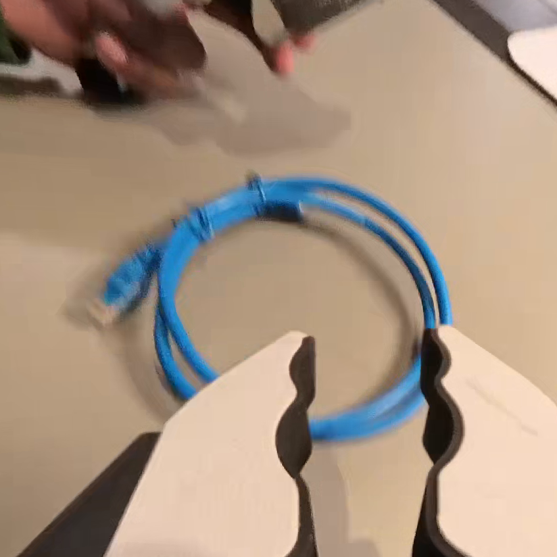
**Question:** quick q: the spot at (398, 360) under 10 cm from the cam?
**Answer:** No

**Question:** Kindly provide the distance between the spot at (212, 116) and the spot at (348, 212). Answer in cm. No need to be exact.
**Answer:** Roughly 12 cm

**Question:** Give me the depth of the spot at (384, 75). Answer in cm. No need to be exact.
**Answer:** Roughly 40 cm

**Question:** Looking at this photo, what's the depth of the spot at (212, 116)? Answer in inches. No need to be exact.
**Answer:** Roughly 14 in

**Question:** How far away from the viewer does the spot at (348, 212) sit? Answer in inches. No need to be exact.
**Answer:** Roughly 11 in

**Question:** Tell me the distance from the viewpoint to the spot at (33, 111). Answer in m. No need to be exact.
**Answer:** Roughly 0.33 m

